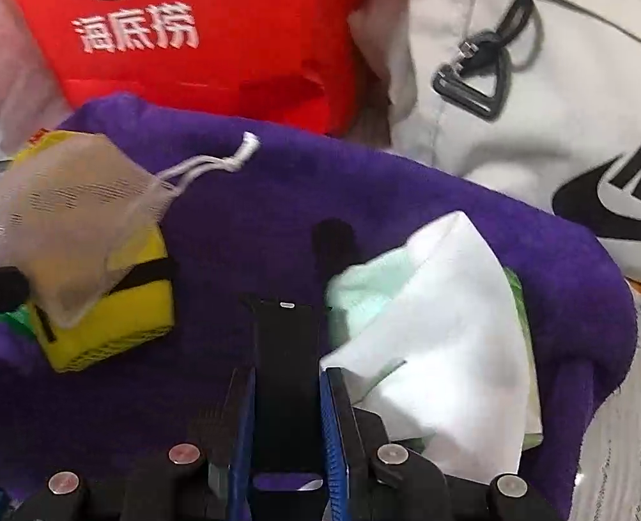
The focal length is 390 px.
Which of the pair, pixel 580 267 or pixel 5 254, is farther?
pixel 580 267

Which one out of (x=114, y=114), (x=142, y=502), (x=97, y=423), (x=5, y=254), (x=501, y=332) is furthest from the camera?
(x=114, y=114)

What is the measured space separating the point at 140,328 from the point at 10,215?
0.076m

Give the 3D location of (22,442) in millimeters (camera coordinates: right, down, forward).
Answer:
(-141, 86, 133)

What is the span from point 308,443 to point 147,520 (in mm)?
60

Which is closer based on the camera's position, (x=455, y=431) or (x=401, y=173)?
(x=455, y=431)

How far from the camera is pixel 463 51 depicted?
150 mm

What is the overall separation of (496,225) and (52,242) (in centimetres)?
19.9

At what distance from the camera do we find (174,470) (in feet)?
0.222

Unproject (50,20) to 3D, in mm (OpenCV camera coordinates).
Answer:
(-175, -166, 180)

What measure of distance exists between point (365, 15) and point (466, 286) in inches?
6.50

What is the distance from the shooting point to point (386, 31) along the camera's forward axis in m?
0.183

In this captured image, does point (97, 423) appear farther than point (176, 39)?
No

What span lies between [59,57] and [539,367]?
0.346 m

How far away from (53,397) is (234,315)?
10.2 centimetres

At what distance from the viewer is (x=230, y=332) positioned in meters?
0.172

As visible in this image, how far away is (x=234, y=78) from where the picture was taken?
0.626 ft

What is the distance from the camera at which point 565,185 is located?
15.6 centimetres

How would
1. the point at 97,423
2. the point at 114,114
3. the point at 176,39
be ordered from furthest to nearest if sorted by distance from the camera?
the point at 114,114 → the point at 176,39 → the point at 97,423

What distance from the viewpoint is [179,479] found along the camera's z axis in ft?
0.216

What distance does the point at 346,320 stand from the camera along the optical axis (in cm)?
14.3

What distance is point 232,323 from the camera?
17.5 centimetres

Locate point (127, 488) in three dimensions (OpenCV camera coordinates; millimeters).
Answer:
(-36, 44, 60)
